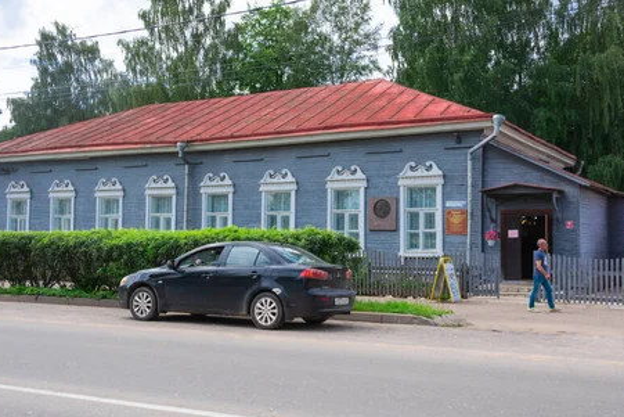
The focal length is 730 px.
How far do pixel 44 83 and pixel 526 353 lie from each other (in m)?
52.1

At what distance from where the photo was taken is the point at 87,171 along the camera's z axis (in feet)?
90.8

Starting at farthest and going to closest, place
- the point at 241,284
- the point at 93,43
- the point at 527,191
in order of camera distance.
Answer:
the point at 93,43 → the point at 527,191 → the point at 241,284

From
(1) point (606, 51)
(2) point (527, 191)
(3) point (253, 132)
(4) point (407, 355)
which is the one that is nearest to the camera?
(4) point (407, 355)

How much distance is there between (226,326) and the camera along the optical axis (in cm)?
1291

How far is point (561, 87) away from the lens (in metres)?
31.2

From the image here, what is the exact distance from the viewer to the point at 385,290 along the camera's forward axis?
1861 centimetres

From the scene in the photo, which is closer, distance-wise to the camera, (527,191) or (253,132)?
(527,191)

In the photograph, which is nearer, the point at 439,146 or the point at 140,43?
the point at 439,146

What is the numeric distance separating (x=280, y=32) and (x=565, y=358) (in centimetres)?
4071

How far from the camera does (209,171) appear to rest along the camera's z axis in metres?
25.2

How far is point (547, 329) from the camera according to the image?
1282 cm

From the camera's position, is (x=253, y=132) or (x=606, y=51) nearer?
(x=253, y=132)

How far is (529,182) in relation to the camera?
19786 millimetres

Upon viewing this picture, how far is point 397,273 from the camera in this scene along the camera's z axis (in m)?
18.5

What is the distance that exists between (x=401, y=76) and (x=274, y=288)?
951 inches

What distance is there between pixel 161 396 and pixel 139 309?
23.7 ft

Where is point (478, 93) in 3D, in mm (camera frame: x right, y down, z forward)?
(7452, -5154, 32493)

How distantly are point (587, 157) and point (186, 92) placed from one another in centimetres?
2377

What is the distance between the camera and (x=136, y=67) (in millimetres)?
45437

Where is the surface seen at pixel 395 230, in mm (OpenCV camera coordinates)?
(2456, 655, 21463)

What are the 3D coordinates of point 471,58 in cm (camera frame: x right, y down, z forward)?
(697, -655, 3174)

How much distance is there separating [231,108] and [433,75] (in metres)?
9.84
